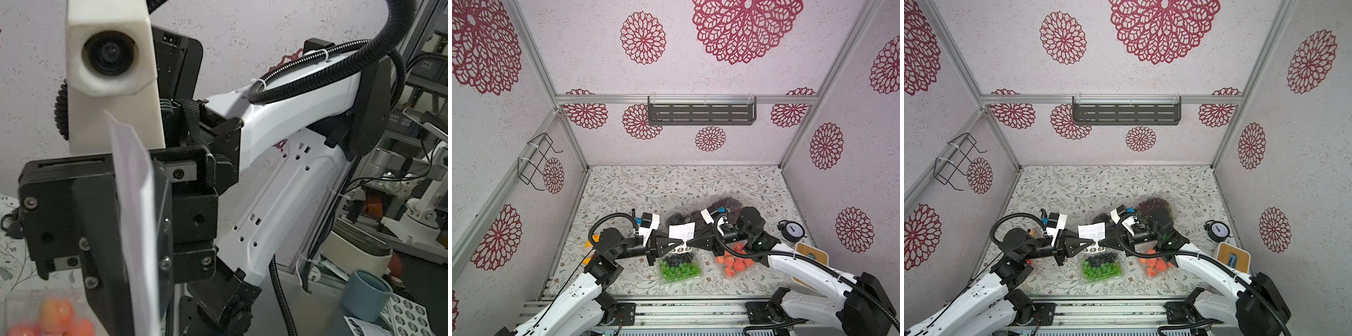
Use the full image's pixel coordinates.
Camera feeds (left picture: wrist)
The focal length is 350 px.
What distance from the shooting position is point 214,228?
0.16 meters

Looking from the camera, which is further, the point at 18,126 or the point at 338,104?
the point at 18,126

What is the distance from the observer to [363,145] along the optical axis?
0.45 metres

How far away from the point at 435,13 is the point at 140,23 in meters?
0.71

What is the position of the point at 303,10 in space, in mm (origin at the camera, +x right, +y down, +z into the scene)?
(137, -272, 685)

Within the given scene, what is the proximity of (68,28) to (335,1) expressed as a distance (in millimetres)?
659

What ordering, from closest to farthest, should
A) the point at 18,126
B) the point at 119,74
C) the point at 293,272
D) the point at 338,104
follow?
the point at 119,74 → the point at 338,104 → the point at 18,126 → the point at 293,272

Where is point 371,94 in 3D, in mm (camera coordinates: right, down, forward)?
(152, -74, 411)

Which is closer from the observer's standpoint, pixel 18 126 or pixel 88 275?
pixel 88 275

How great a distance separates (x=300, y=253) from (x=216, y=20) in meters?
0.48

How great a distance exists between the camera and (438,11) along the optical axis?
0.68 metres

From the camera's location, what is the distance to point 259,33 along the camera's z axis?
2.261 ft

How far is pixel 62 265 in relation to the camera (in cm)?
15.7

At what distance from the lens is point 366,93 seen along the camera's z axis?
0.41m

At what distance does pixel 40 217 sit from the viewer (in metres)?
0.15

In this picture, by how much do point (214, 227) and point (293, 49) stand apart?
0.60 m

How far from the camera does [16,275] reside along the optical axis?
1.641 feet
